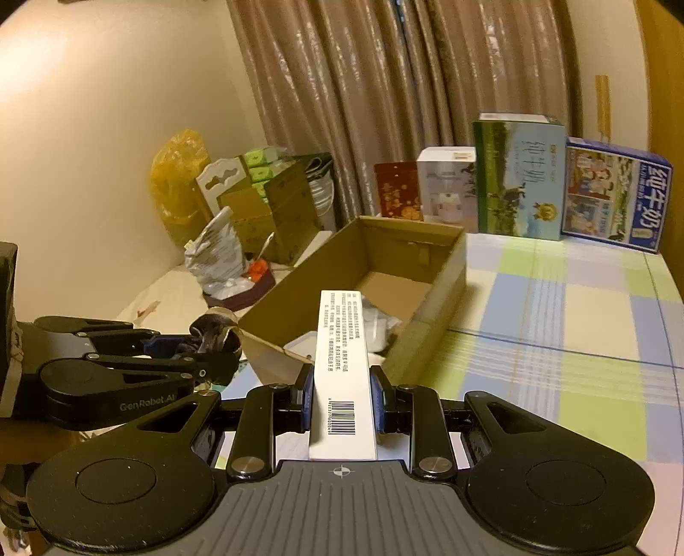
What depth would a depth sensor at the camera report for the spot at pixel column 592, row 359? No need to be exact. 37 centimetres
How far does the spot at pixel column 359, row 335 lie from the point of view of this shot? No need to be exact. 14 centimetres
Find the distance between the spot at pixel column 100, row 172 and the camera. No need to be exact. 115 centimetres
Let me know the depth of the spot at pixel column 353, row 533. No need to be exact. 4 centimetres
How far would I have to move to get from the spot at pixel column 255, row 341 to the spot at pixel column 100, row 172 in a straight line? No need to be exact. 146 centimetres
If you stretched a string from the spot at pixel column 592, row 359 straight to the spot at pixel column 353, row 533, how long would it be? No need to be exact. 51 centimetres
